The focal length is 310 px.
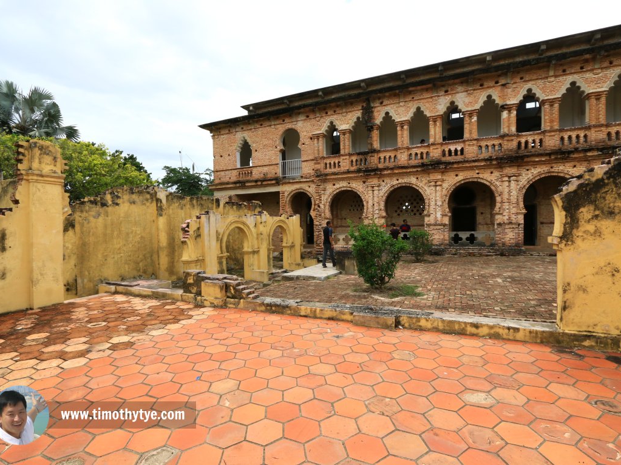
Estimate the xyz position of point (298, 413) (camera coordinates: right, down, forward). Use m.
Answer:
(-0.10, 1.43, 2.43)

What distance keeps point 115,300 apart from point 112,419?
4589mm

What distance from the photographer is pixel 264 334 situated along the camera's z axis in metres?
4.22

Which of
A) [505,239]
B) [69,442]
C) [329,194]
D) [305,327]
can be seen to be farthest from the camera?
[329,194]

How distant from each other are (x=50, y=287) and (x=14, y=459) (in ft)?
16.4

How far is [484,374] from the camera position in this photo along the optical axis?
3.05 metres

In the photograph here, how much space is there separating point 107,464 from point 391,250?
6.85 meters

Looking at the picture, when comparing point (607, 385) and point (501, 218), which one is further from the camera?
point (501, 218)

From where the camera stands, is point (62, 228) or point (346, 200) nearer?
point (62, 228)

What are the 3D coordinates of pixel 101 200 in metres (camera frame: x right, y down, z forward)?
(-6.12, -0.92, 8.74)

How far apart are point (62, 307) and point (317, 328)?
4.96m

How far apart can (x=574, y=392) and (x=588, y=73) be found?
15955 millimetres

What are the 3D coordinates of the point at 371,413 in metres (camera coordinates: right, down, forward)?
(0.47, 1.42, 2.43)

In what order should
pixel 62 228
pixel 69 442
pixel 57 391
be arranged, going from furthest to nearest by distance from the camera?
pixel 62 228 > pixel 57 391 > pixel 69 442

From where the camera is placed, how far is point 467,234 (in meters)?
16.0

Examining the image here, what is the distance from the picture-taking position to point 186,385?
2.83 m

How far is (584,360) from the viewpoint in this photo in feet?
10.9

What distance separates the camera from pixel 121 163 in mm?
19706

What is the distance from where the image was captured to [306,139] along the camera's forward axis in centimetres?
1765

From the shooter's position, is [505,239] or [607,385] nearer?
[607,385]

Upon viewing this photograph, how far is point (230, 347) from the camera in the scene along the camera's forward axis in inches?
148

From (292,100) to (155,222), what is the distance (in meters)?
12.5

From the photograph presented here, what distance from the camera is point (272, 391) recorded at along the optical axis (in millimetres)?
2755
